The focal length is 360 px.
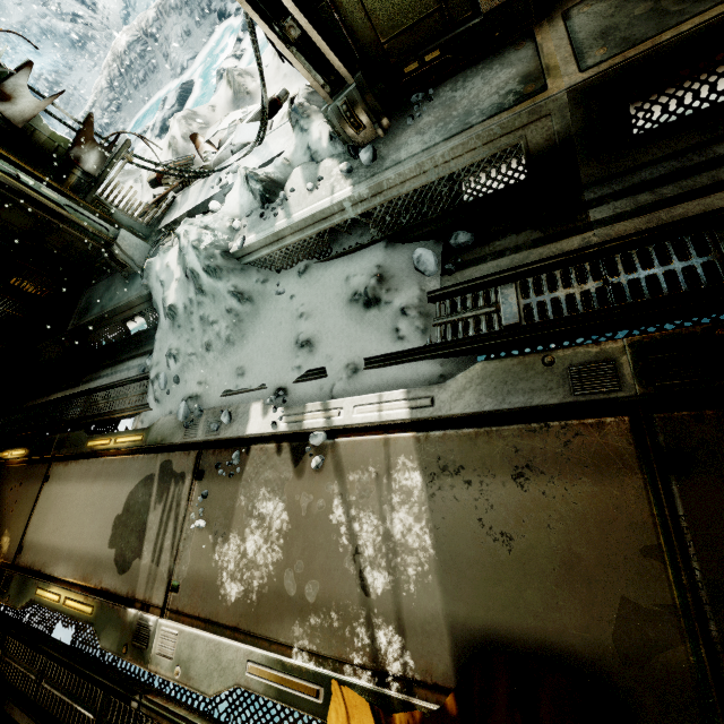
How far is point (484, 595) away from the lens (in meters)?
1.93

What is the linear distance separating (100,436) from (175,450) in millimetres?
1776

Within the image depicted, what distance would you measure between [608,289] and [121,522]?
4943 millimetres

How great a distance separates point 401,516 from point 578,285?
1824 mm

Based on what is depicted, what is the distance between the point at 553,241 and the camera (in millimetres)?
2447

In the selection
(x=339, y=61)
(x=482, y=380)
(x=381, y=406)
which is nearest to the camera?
(x=482, y=380)

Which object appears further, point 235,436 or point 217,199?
point 217,199

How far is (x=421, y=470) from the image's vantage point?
2361 mm

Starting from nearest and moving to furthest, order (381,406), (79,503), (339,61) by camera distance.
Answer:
1. (381,406)
2. (339,61)
3. (79,503)

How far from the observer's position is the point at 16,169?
411 cm

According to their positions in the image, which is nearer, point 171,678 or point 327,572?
point 327,572

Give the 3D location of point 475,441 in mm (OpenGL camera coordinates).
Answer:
(704, -494, -2242)

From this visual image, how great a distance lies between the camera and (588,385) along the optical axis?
199cm

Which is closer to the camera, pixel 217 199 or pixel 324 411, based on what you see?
pixel 324 411

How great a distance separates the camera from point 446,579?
2.05m

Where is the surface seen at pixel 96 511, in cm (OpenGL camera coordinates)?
(-313, -177, -427)

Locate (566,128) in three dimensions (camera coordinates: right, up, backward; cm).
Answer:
(134, 153, -237)

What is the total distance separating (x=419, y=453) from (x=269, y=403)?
58.9 inches

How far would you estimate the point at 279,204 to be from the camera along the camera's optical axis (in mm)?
3645

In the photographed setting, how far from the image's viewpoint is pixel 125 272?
5.21m

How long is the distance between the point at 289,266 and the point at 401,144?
153 centimetres

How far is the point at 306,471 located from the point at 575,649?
1.91 meters

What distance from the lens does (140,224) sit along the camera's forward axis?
5211 mm
